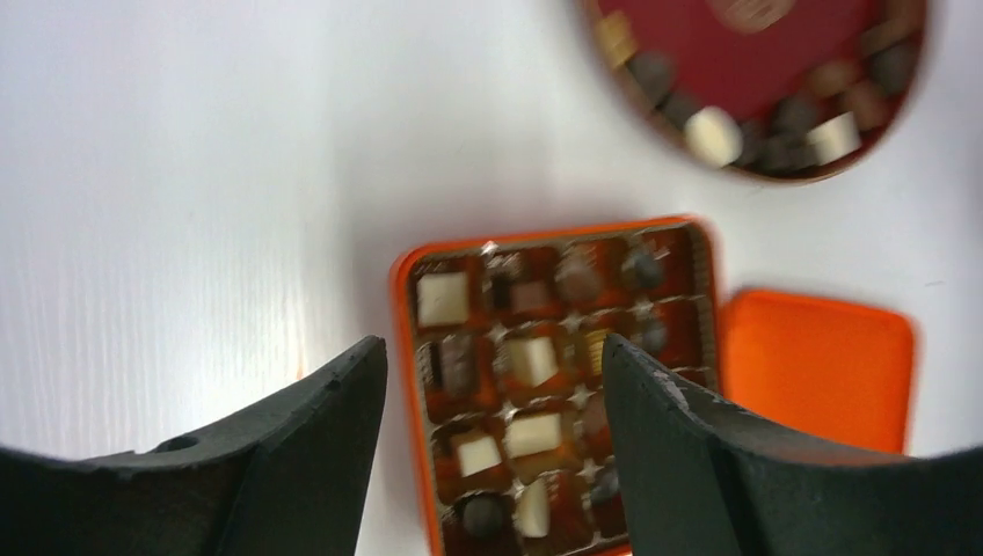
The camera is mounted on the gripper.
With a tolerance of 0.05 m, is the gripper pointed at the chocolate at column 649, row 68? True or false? False
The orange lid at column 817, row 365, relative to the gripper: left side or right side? Right
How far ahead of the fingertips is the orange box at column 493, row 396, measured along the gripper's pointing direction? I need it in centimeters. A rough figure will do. About 5 cm
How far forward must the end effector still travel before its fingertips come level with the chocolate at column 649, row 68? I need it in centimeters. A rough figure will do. About 22 cm
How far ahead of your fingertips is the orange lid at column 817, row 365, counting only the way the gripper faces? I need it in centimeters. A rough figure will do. About 11 cm
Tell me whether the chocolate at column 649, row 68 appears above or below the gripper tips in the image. Above
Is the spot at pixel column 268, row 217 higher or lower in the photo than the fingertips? Higher
